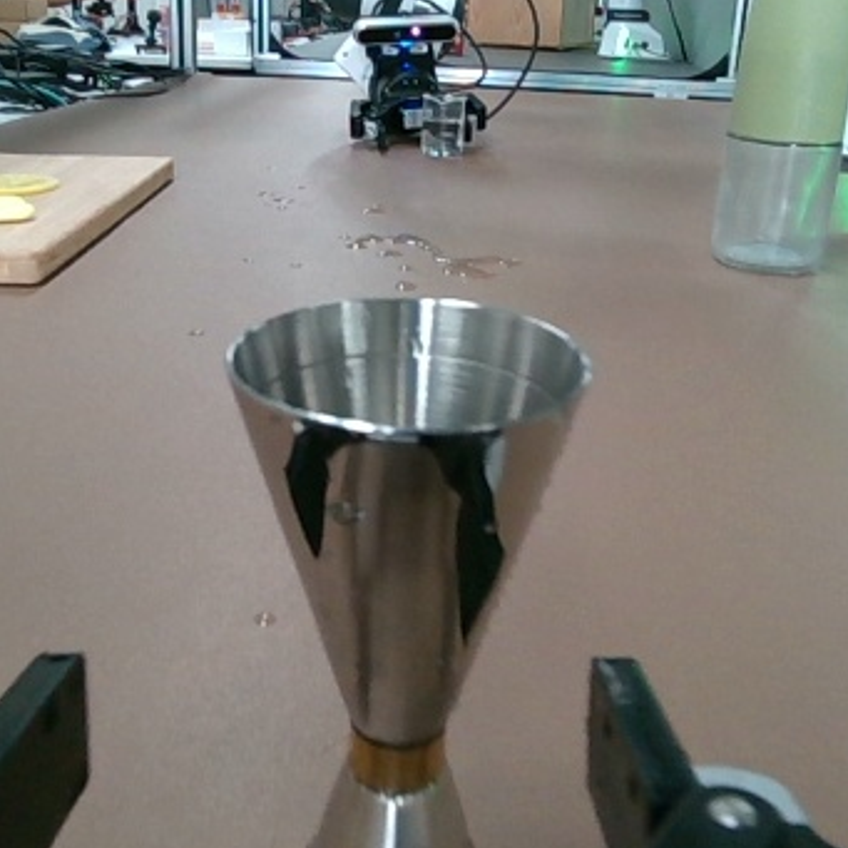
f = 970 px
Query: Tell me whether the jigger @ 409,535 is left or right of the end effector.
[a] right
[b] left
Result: [a] right
